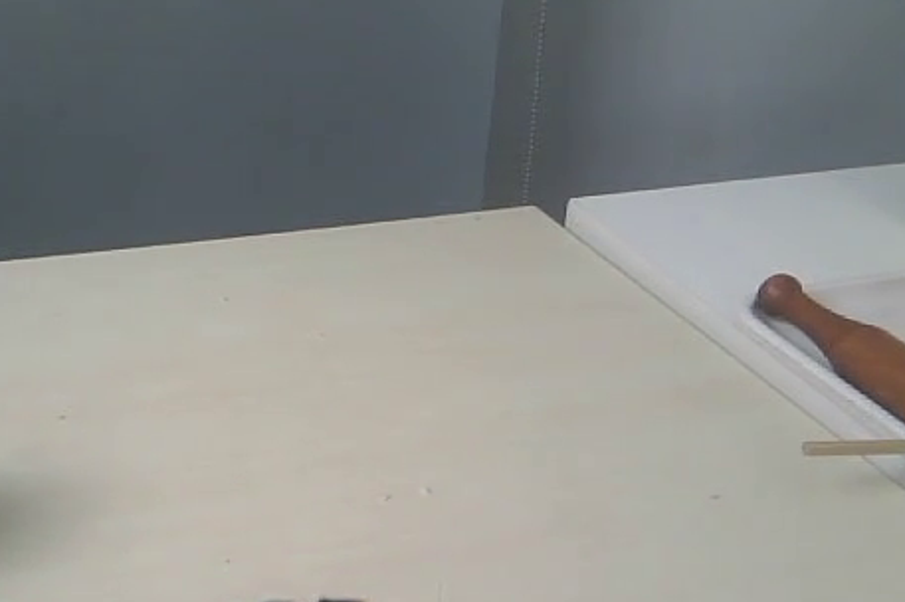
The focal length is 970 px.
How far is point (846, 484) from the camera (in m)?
0.44
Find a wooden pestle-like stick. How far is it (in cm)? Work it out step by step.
Position in the image: (862, 351)
Opposite edges: (846, 382), (879, 330)
Size in pixels = sqrt((879 - 846)^2 + (382 - 330)^2) = 62 px
Physical size: about 3.0 cm
Distance from the camera = focal length * physical size / size in pixels = 970 * 3.0 / 62 = 46.9 cm
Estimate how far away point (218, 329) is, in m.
0.56
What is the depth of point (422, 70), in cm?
94.1
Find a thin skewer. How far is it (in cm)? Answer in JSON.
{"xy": [882, 446], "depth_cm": 42.5}
